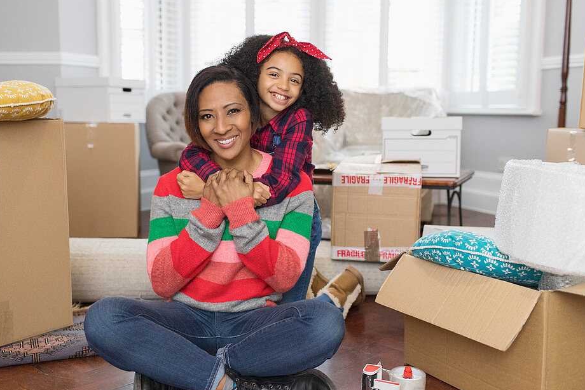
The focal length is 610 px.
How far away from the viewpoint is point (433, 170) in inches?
112

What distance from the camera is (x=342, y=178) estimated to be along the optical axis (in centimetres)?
239

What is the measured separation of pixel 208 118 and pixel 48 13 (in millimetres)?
2569

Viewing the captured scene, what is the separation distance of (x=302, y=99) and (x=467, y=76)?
313 centimetres

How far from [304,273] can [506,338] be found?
0.62 meters

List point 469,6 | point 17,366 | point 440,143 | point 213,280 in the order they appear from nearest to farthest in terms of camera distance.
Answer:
point 213,280, point 17,366, point 440,143, point 469,6

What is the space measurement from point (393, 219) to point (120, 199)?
1.55 metres

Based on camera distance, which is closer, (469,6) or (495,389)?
(495,389)

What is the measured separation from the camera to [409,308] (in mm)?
1671

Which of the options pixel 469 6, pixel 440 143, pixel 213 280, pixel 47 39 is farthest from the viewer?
pixel 469 6

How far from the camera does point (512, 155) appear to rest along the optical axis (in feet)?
14.3

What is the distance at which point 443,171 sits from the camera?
9.31ft

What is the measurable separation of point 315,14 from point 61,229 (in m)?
3.48

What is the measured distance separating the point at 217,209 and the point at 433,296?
631 millimetres

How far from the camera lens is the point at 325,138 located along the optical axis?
13.3ft

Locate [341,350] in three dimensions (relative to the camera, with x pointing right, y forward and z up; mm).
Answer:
(157, 1936, -496)

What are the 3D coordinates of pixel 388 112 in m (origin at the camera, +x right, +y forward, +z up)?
(0.67, 4.24, 0.58)

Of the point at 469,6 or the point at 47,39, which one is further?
the point at 469,6

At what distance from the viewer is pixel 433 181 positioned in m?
2.72

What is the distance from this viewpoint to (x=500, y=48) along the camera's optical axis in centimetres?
432

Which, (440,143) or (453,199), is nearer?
(440,143)

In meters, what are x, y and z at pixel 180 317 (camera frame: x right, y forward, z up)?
(-0.28, 1.50, -0.31)

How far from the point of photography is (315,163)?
3761 mm
